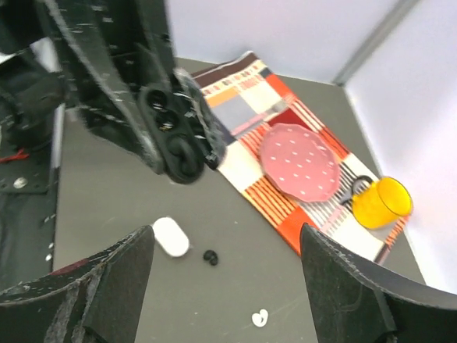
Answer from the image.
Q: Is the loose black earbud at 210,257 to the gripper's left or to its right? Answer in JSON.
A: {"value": "left"}
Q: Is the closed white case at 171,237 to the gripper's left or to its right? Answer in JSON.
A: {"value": "left"}
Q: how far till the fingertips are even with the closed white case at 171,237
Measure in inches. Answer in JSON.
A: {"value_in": 6.6}
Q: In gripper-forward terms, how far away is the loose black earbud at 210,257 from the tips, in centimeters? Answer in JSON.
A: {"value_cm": 15.5}
